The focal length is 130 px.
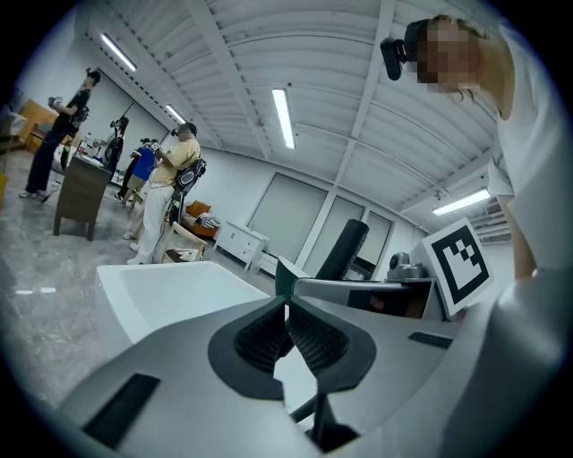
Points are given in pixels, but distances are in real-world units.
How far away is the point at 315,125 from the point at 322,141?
0.37 metres

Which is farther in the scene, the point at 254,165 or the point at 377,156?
the point at 254,165

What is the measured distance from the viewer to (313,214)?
10.929 ft

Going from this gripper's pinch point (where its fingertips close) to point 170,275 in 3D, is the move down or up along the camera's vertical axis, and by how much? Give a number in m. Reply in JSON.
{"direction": "down", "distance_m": 0.170}

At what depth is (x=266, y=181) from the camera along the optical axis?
3596mm

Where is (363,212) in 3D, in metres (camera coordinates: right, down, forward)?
(1.941, -0.450, 3.093)

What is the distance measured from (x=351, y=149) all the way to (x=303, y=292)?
8.249 ft

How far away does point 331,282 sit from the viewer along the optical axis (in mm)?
120

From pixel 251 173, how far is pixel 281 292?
10.760 feet

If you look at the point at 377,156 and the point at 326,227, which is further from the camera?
the point at 326,227

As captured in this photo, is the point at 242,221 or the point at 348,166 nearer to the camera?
the point at 348,166

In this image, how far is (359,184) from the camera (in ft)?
9.64

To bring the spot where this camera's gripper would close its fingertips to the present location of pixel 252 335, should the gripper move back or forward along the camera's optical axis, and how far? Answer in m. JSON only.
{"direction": "back", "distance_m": 0.036}

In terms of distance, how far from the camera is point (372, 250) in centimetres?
300.7

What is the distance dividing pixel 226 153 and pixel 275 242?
3.36 metres

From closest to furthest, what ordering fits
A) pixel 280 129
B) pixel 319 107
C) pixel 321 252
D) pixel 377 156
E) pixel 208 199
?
1. pixel 319 107
2. pixel 377 156
3. pixel 280 129
4. pixel 321 252
5. pixel 208 199

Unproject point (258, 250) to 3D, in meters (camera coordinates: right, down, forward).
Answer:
(-0.608, 0.429, 2.893)

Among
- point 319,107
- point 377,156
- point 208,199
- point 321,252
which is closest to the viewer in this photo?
point 319,107

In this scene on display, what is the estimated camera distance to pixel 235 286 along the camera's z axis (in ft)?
2.72

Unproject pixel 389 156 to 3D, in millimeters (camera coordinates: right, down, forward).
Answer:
(1541, -1105, 1592)

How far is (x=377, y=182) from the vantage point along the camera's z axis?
2.53 metres

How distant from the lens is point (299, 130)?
7.293 ft

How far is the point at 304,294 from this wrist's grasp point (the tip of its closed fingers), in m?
0.02

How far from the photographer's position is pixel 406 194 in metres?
2.28

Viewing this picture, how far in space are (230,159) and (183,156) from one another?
331.7 cm

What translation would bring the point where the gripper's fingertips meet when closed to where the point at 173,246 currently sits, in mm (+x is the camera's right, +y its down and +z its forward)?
(-996, 87, 869)

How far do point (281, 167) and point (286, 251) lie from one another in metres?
2.33
